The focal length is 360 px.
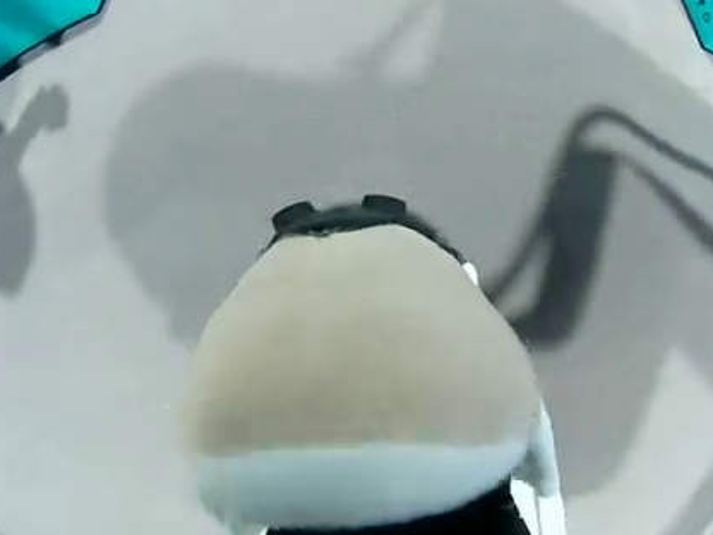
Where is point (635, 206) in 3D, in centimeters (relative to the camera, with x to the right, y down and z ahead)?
(13.9, -3.2, 14.2)

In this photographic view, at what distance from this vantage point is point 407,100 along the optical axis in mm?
142

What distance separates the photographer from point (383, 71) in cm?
14.2

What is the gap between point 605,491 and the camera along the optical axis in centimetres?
14.8

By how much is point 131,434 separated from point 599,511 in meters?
0.273

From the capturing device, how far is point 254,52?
141 millimetres

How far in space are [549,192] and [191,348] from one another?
173 millimetres

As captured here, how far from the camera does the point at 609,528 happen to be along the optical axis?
0.489ft

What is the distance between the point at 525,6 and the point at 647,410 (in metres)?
0.235

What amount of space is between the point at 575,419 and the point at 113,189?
25.2 centimetres

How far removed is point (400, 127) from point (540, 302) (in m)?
0.097

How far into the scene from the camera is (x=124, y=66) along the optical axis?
0.463 feet

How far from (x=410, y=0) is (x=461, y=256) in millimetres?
126

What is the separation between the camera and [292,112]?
0.143 m

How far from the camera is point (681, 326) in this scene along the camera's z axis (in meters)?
0.144

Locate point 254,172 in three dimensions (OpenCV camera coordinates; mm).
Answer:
(-43, -39, 144)

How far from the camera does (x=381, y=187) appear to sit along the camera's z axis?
0.143 meters

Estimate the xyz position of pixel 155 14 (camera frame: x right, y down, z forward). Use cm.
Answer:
(-11.4, -13.6, 14.0)
